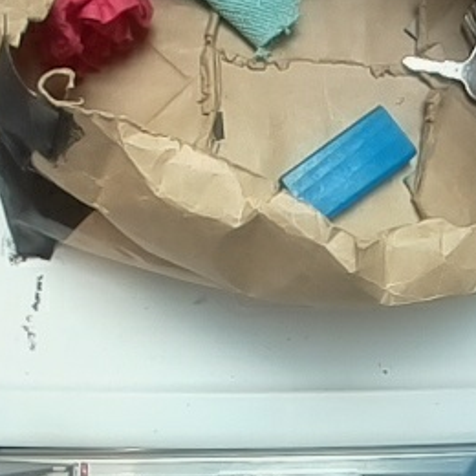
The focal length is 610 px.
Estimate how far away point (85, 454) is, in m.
0.283
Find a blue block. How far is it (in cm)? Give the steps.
Position in the image: (339, 173)
Edges: (331, 142), (369, 193)
Size in pixels = sqrt((369 - 331)^2 + (193 - 142)^2) = 64 px
Real size ≈ 3.0 cm
Distance = focal length * real size / size in pixels = 610 * 3.0 / 64 = 28.6 cm
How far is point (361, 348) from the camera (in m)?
0.284
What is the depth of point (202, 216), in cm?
18.7
